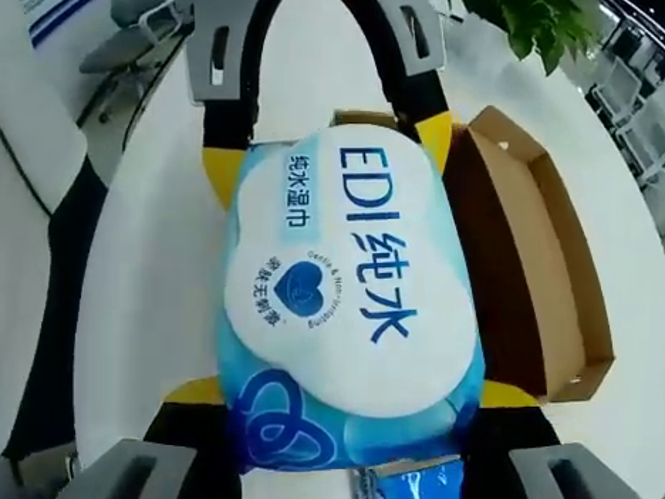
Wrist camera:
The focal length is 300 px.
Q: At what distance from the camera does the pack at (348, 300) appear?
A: Looking through the camera, the pack at (348, 300) is about 8.1 cm away.
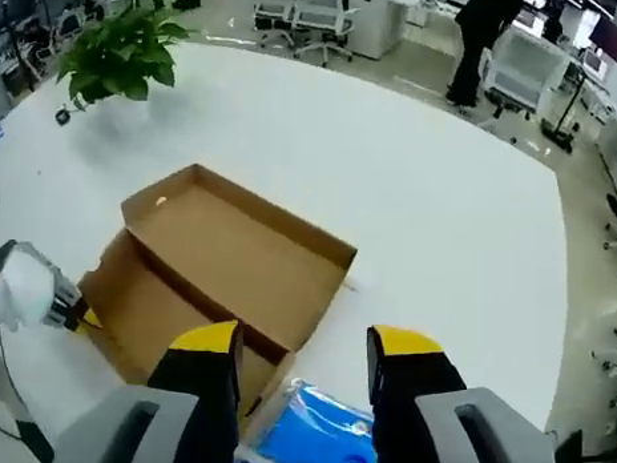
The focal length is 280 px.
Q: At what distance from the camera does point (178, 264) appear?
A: Looking through the camera, point (178, 264) is about 33.1 cm away.
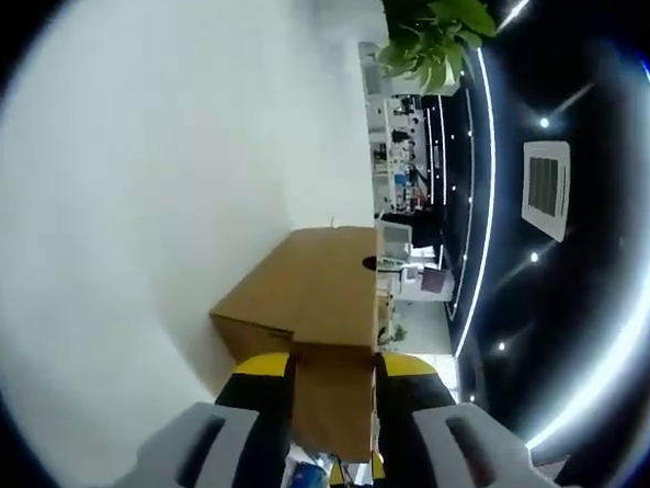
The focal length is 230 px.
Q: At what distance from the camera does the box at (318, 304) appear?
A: Looking through the camera, the box at (318, 304) is about 13.0 cm away.
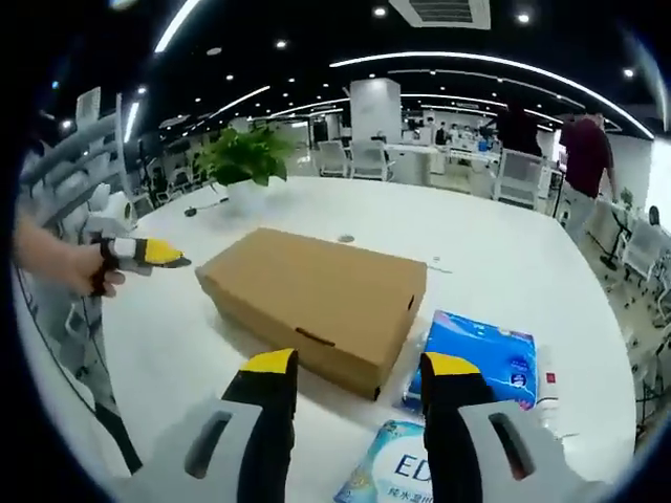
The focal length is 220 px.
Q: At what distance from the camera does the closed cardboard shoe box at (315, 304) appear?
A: Looking through the camera, the closed cardboard shoe box at (315, 304) is about 21.3 cm away.
